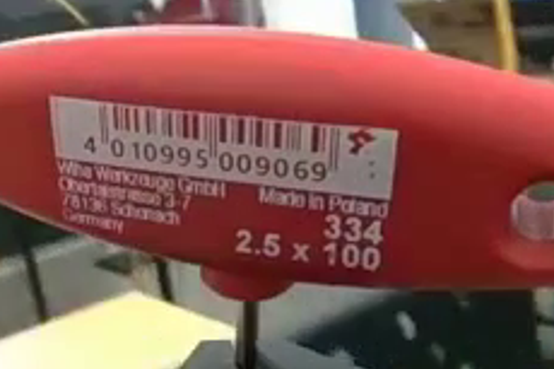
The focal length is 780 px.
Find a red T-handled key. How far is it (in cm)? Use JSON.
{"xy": [280, 157], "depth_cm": 8.9}
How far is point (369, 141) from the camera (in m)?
0.087
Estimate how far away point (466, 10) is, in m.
2.318
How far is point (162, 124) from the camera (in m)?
0.091
